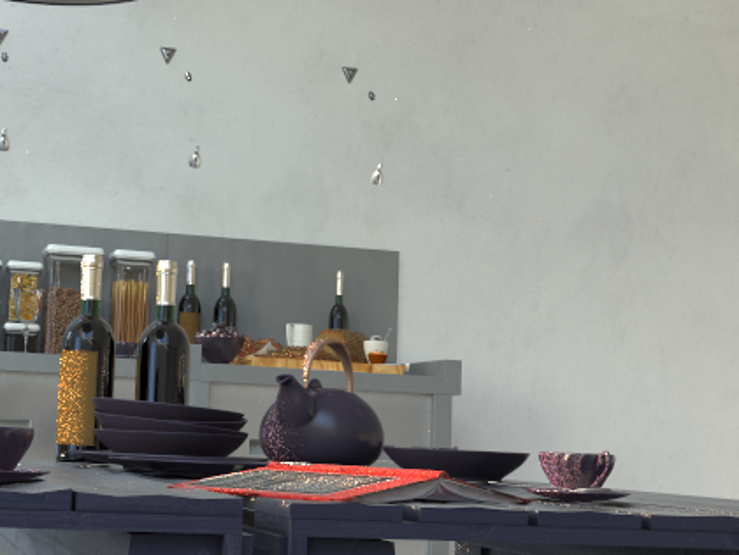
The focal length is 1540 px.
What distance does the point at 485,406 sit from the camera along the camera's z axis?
507 cm

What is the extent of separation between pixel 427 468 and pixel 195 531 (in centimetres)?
108

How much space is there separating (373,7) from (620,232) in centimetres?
113

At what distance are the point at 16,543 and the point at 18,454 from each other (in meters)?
0.74

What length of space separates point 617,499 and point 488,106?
3.44m

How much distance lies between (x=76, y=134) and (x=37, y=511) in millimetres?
3592

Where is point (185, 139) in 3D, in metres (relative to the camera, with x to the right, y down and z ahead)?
(-0.58, -0.44, 4.83)

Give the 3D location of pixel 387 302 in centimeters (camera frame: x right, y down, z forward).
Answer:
(5, 8, 498)

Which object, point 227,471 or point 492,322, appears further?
point 492,322

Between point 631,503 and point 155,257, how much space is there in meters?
3.03

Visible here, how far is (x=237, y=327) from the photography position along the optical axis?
482cm

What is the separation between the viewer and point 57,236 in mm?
4662

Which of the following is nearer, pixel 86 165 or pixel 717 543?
pixel 717 543

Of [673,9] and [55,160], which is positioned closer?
[55,160]

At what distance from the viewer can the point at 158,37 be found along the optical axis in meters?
4.83

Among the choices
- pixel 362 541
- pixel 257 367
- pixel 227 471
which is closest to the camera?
pixel 362 541

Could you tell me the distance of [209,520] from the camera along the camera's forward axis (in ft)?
4.22

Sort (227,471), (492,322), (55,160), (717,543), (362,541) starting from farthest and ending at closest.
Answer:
(492,322)
(55,160)
(227,471)
(717,543)
(362,541)

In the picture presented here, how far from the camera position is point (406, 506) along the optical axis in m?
1.38

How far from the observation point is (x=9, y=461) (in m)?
1.43

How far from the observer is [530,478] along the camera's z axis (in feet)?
16.7

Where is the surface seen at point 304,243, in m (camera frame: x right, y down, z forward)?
(-0.21, -0.11, 4.92)

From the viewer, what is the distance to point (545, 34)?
5.27 metres
